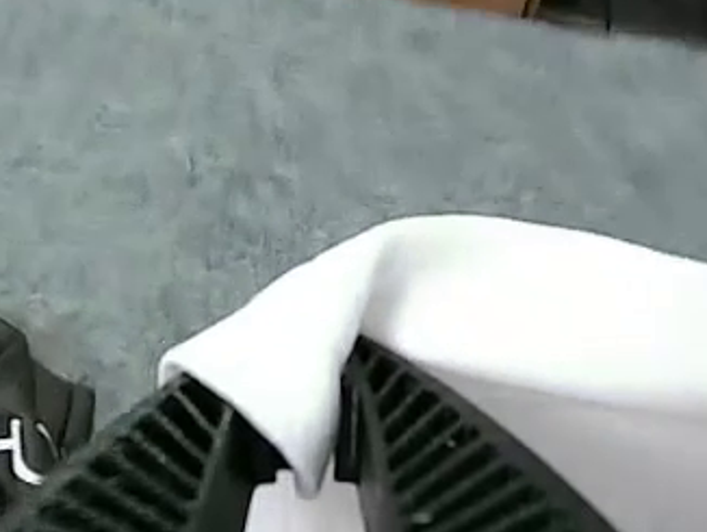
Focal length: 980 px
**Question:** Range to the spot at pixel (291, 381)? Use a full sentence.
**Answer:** The z-distance from the camera to the spot at pixel (291, 381) is 4.6 in.

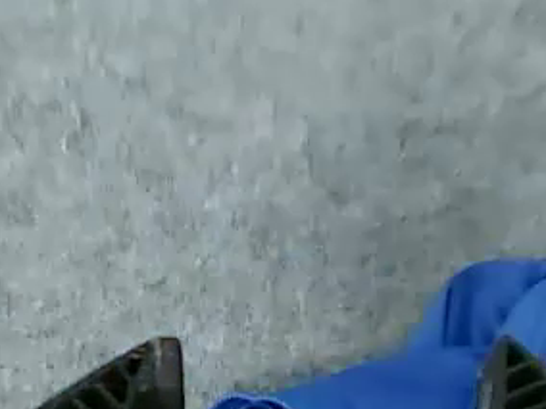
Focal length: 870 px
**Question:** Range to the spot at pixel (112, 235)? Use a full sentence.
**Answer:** The z-distance from the camera to the spot at pixel (112, 235) is 13.2 in.

